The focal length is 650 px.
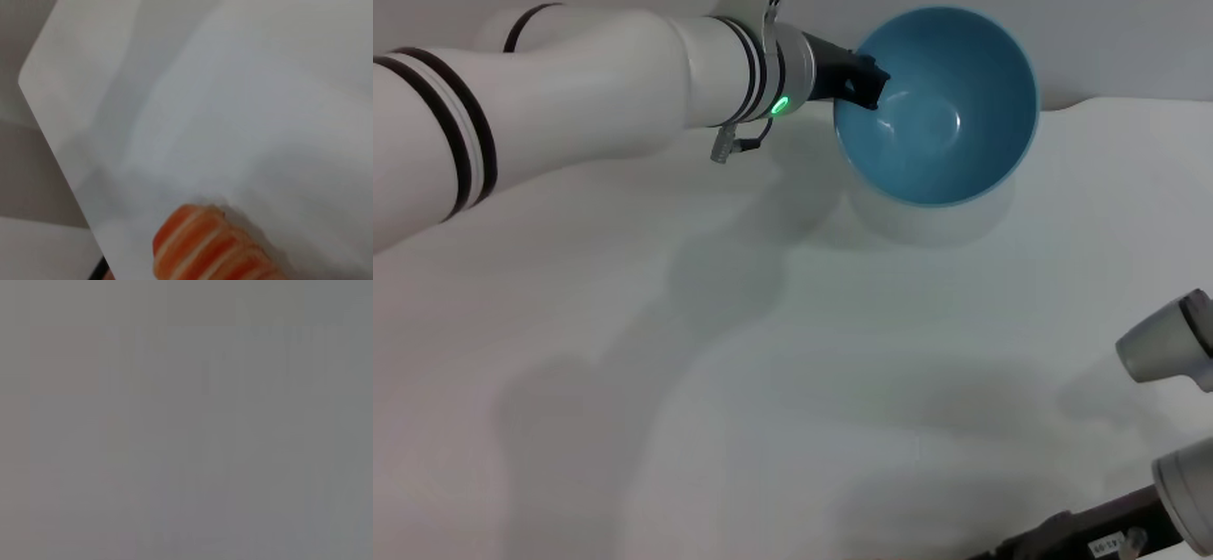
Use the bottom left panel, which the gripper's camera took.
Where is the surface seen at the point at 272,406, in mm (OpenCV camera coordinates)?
(35, -6, 266)

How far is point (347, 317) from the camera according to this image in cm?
26.4

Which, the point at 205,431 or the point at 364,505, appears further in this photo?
the point at 364,505

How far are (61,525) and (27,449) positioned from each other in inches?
1.45

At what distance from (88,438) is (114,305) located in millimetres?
48

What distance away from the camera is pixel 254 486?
0.28 m

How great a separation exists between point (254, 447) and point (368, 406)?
62 mm

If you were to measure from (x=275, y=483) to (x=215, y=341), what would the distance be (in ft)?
0.27

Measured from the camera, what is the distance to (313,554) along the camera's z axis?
1.068 feet

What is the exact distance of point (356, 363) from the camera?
0.913ft

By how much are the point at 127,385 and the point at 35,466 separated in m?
0.04

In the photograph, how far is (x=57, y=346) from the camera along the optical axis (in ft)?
0.69

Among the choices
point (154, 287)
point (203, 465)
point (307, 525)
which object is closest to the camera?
point (154, 287)

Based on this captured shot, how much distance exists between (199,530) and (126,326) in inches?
4.01

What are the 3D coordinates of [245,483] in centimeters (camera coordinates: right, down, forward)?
(2.6, 2.7, 27.9)

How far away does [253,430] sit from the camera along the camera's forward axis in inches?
10.52

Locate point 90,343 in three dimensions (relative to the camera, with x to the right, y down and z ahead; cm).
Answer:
(-3.1, -2.4, 21.5)

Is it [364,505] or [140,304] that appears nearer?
[140,304]

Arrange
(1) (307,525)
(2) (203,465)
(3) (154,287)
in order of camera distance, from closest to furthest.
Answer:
(3) (154,287), (2) (203,465), (1) (307,525)

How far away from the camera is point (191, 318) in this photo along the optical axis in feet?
0.75

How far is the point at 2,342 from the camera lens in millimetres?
201

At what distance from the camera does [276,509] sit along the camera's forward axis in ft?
0.97

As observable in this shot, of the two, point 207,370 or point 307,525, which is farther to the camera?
point 307,525
